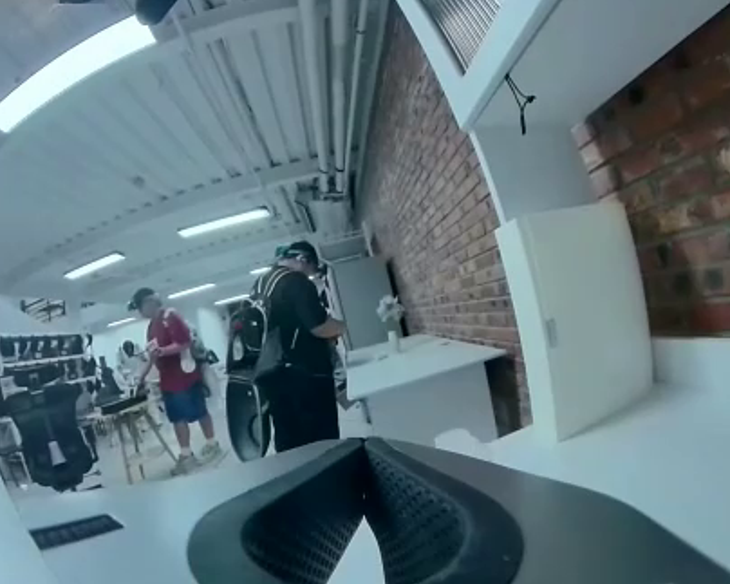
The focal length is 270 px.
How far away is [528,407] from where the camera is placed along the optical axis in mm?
859

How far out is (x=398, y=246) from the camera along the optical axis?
2.12 m

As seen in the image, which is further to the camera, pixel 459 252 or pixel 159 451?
pixel 159 451

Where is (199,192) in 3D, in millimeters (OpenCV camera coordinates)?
(-1884, -1139, 2780)

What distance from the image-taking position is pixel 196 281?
136.74 inches

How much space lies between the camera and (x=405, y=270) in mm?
2079

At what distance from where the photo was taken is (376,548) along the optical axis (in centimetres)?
22.4

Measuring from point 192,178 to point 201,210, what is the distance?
1.517 feet

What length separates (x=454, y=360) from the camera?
1.01 metres

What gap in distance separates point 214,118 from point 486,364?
104.21 inches

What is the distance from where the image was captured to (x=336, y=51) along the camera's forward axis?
4.361 feet

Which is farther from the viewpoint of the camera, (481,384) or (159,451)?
(159,451)

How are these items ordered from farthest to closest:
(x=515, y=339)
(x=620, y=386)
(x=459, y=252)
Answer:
(x=459, y=252) → (x=515, y=339) → (x=620, y=386)

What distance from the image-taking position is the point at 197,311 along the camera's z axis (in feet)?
11.24

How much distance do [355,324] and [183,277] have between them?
2.74 m

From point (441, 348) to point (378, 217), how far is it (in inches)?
61.98

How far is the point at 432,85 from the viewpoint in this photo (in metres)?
0.99

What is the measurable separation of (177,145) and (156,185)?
2.361 ft

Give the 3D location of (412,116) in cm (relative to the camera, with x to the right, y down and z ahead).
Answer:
(24.2, -91.6, 127.9)

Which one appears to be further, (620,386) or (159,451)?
(159,451)

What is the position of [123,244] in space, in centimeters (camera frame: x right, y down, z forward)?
(-317.4, -64.0, 293.4)

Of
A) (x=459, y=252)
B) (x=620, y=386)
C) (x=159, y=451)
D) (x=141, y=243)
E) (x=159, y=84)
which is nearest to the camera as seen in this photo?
(x=620, y=386)

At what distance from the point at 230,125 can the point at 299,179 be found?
3.262 ft
